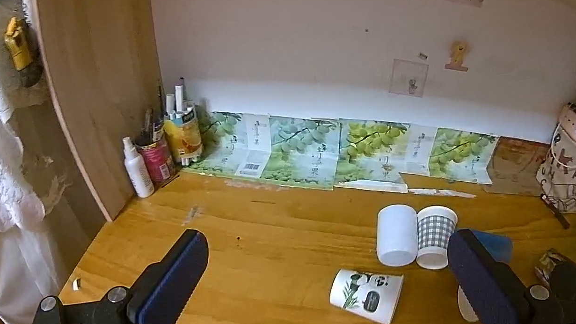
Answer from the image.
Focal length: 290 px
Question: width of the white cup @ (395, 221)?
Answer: Approximately 61 mm

